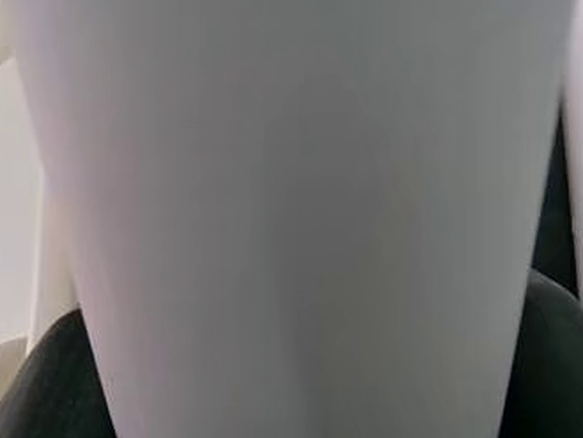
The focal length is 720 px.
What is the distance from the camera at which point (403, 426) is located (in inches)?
2.19

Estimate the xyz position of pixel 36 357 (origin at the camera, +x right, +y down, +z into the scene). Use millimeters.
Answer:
(-25, 14, 69)

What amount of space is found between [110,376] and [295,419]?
0.016 m

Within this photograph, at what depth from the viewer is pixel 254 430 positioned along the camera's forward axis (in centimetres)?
5.4

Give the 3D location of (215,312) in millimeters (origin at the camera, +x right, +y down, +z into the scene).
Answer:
(-6, 7, 51)

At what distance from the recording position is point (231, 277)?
50mm

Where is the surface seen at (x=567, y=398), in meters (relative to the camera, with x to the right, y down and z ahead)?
(0.023, 0.015, 0.061)

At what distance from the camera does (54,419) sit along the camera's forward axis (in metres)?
0.060

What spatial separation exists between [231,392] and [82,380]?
0.019m

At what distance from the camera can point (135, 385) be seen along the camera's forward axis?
0.182ft

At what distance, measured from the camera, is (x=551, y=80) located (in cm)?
5.6

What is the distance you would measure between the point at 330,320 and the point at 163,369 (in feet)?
0.044

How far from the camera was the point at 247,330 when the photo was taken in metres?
0.051

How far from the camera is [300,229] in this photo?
5.0 cm

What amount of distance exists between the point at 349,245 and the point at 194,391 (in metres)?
0.016

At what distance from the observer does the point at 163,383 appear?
54 mm
